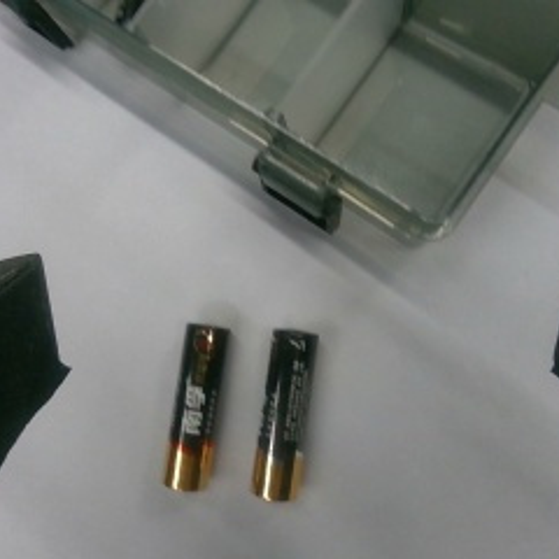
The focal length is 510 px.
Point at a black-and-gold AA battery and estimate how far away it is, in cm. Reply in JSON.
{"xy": [203, 350], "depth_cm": 15.0}
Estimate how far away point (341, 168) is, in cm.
11.5
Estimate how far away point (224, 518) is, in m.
0.155
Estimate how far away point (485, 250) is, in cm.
15.3
